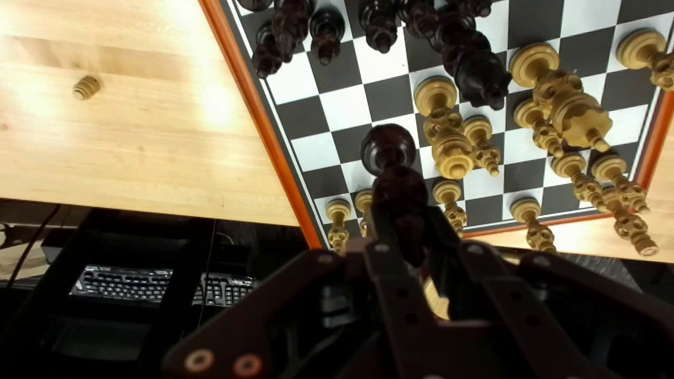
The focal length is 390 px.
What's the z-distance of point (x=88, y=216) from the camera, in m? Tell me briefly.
It's 0.93 m away.
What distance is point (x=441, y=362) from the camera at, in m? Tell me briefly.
0.07 m or so.
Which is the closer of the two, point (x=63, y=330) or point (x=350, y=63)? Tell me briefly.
Point (x=350, y=63) sits closer.
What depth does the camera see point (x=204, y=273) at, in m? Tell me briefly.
Approximately 0.91 m.
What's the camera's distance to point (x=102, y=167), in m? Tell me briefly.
It's 0.42 m away.
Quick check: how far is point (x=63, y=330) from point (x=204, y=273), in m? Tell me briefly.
It comes to 0.29 m.
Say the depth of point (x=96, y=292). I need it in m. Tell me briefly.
I'd say 0.96 m.
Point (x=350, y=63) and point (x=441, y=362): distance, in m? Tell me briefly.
Around 0.28 m, point to point.
